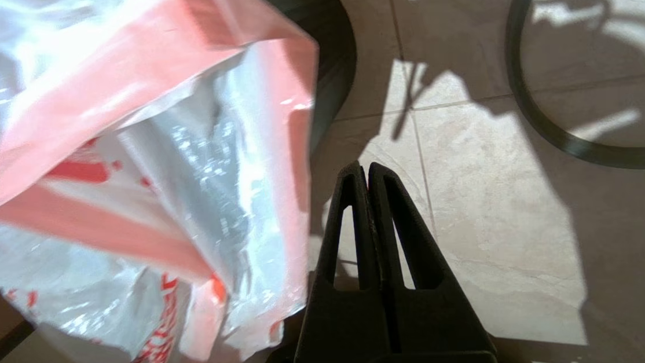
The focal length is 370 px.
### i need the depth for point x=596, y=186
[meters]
0.391 meters

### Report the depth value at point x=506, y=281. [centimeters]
49.7 centimeters

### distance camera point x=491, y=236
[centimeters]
46.9 centimeters

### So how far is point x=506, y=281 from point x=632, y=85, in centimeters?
28.3 centimeters

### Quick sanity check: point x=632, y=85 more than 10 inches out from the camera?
yes

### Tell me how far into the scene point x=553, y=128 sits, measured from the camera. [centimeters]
37.4 centimeters

